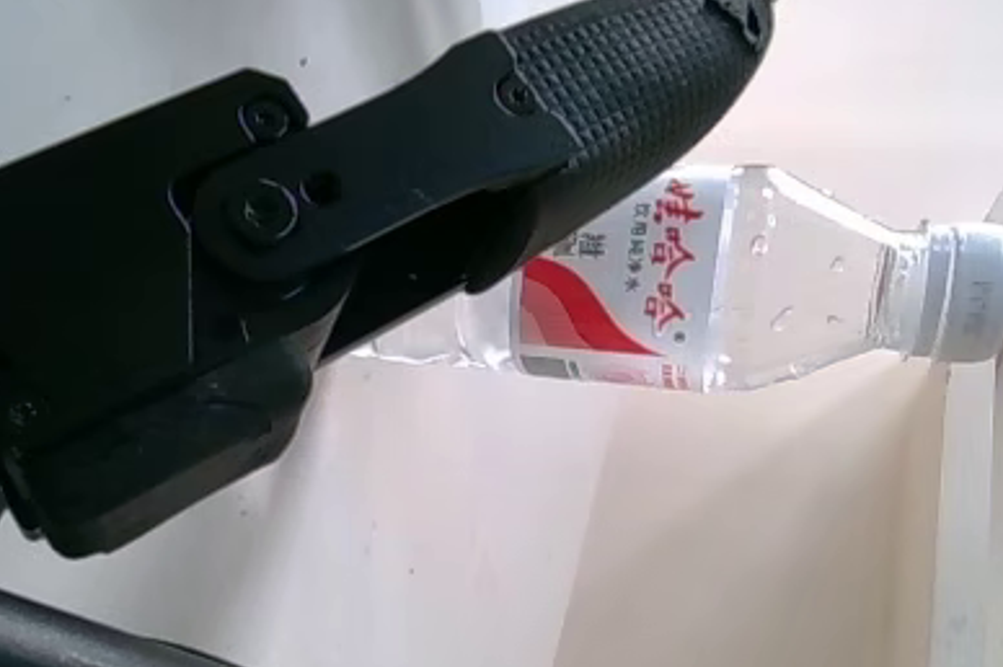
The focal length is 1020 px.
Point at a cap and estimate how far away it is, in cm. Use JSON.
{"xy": [970, 259], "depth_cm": 23.7}
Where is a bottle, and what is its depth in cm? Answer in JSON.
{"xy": [722, 283], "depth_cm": 24.5}
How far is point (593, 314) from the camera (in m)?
0.26
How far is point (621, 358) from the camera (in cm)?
26.0
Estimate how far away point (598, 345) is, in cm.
26.0
